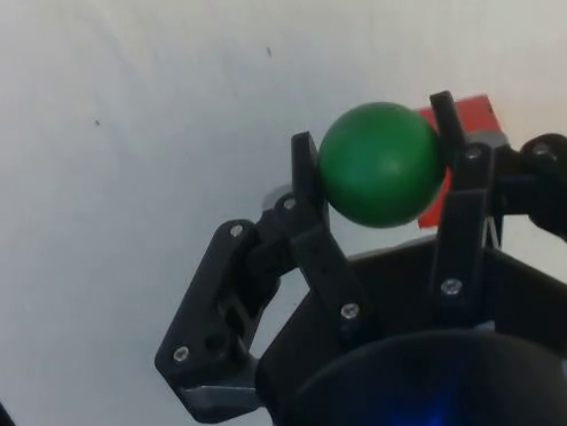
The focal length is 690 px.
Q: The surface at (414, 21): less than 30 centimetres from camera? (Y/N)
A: N
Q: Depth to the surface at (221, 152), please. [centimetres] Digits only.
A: 42
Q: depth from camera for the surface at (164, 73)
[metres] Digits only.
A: 0.40
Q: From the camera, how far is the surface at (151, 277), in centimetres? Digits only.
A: 48
